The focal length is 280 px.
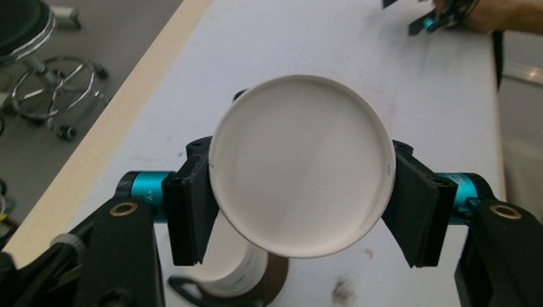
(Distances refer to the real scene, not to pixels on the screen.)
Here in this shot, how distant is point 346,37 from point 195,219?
1.598 feet

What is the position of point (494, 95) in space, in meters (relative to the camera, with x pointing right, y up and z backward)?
(0.342, 0.089, -0.422)

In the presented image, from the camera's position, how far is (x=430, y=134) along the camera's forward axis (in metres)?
0.388

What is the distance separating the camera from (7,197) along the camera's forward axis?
1.065 meters

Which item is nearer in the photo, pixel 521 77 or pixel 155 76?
pixel 155 76

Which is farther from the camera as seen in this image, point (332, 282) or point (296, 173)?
point (332, 282)

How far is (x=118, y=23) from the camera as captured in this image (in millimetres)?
1444

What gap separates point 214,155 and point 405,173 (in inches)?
2.31

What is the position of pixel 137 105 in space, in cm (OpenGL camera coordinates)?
(-21.0, 7.5, -43.4)

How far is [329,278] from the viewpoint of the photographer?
0.305 metres

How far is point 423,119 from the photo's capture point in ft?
1.315

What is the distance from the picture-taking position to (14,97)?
3.978 ft

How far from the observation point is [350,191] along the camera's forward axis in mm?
87

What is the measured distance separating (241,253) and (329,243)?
0.117 metres

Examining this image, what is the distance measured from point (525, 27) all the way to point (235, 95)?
45.5cm

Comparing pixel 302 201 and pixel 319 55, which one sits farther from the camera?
pixel 319 55

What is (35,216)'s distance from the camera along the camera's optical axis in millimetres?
363

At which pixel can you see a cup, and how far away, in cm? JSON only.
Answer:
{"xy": [301, 164], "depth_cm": 8.8}
